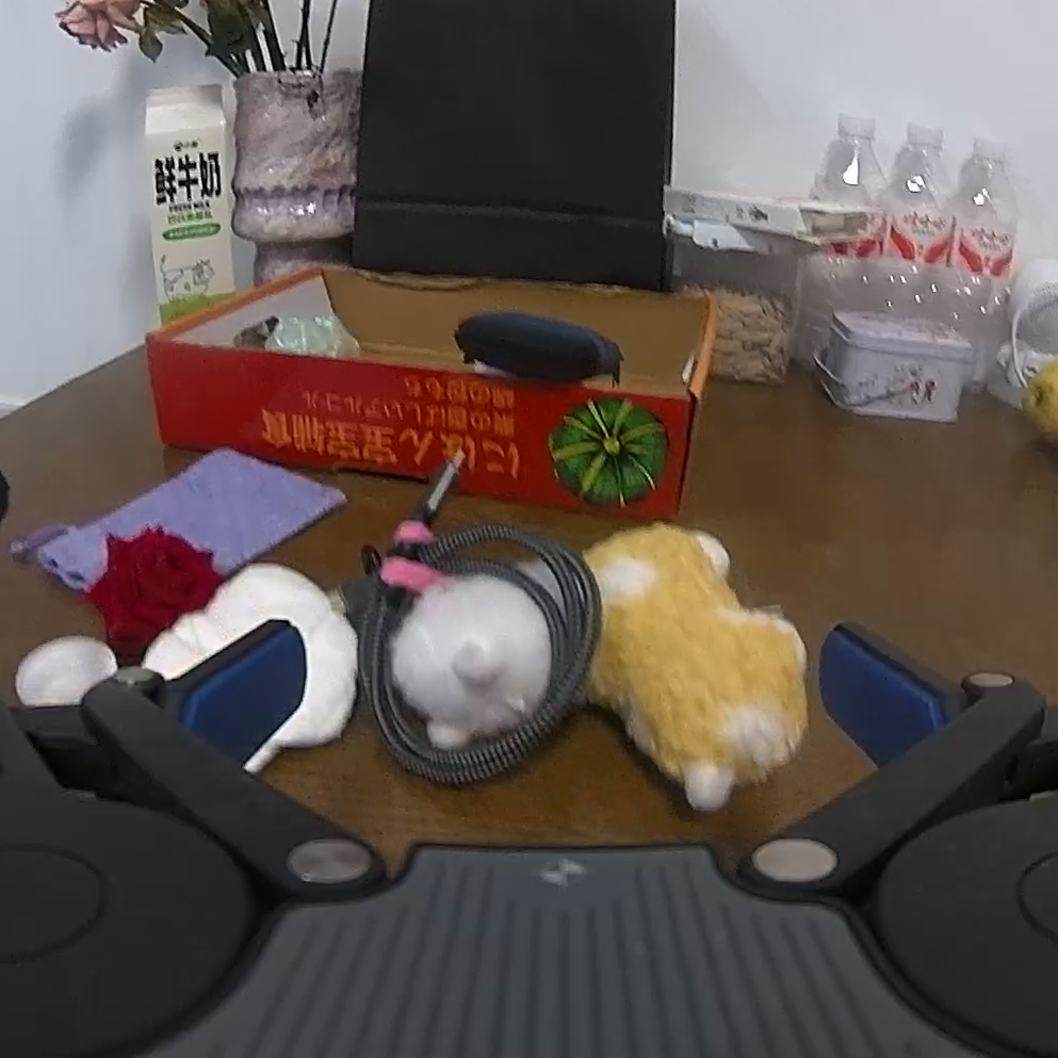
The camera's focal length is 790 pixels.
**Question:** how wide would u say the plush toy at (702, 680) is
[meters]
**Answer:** Somewhere near 0.051 m.

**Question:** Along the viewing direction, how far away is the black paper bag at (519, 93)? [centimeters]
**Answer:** Roughly 56.8 cm from the viewpoint.

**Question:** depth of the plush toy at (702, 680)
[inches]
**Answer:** The depth is 8.7 in.

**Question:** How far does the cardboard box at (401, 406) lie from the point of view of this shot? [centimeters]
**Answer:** That's 41.0 cm.

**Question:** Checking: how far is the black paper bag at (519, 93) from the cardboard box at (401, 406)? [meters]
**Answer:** About 0.300 m, straight-line.

